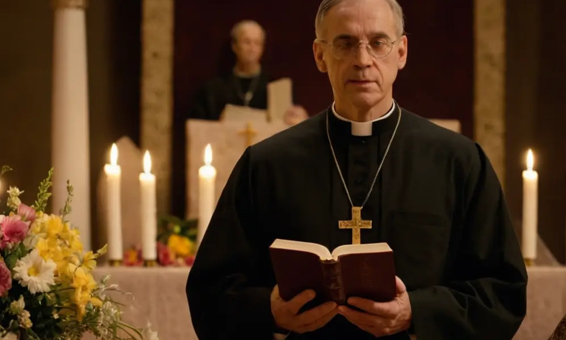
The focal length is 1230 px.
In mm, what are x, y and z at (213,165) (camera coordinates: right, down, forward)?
(-439, -30, 7741)

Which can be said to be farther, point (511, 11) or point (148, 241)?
point (511, 11)

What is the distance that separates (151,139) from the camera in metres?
9.69

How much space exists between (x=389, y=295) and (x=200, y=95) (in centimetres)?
666

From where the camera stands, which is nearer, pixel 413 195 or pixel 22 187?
pixel 413 195

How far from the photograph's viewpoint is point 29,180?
404 inches

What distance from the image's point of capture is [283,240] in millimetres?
2971

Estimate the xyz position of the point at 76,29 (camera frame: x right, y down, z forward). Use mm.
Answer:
(-1449, -982, 8652)

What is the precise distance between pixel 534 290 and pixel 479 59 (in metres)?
4.75

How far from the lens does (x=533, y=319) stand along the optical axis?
4.96 m

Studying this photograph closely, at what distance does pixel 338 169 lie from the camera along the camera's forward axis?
352 centimetres

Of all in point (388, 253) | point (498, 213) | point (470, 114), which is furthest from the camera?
point (470, 114)

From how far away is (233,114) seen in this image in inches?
321

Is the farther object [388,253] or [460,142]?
[460,142]

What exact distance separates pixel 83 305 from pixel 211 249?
1.66 ft

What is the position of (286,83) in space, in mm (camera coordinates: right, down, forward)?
(27, -581, 8312)

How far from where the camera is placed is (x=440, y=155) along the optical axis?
3.47 meters

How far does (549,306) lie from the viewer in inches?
197

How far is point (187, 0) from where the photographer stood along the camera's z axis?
9884 millimetres

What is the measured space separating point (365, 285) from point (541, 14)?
24.8 ft

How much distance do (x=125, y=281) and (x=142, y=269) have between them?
0.11 meters

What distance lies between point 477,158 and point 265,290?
730mm

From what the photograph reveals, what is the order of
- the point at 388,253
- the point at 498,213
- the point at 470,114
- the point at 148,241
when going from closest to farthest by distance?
the point at 388,253 → the point at 498,213 → the point at 148,241 → the point at 470,114
